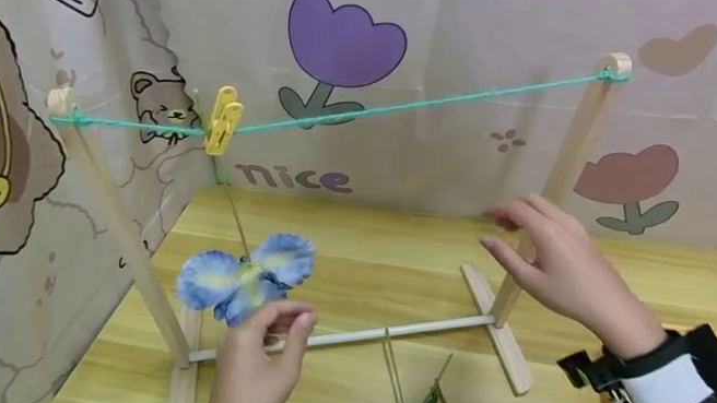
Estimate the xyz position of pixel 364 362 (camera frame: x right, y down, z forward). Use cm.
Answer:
(0.8, 23.2, 65.4)

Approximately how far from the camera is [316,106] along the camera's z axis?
68.7 cm

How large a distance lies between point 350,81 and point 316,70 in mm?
45

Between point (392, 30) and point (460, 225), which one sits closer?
point (392, 30)

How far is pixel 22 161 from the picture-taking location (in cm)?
52.9

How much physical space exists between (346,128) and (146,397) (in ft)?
1.55

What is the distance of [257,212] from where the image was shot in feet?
2.87

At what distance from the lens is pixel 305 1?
1.863 ft

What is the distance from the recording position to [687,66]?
0.55 metres

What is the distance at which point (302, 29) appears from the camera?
0.60 m

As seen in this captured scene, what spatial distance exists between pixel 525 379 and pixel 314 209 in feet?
1.46

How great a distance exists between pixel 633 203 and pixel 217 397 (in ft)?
2.18

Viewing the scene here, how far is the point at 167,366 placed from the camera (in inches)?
26.23

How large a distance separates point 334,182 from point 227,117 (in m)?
0.51

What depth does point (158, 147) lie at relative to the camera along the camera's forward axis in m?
0.78

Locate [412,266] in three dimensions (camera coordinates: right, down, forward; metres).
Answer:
(0.087, 0.114, 0.797)

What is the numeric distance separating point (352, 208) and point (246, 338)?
0.52 meters

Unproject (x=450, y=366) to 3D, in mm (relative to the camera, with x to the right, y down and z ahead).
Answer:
(121, 241, 659)

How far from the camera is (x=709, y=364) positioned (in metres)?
0.33
